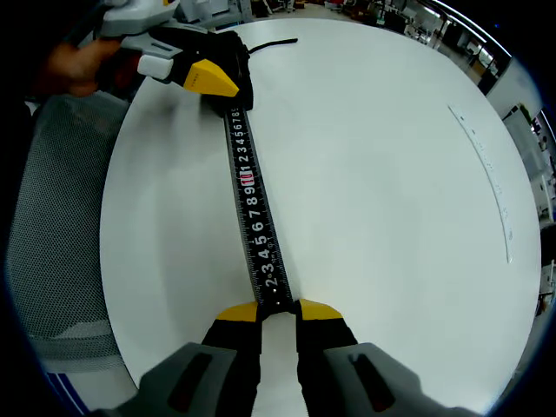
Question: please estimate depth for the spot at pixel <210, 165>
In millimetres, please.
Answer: 156 mm.

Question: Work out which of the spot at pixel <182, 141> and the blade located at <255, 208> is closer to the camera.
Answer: The blade located at <255, 208>.

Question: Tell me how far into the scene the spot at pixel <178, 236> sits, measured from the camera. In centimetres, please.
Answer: 14.0 cm.

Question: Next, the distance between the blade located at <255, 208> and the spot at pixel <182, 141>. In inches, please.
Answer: 4.9 in.

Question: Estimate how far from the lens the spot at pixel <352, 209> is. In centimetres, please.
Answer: 13.9 cm.

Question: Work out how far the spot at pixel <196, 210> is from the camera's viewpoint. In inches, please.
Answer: 5.7 in.

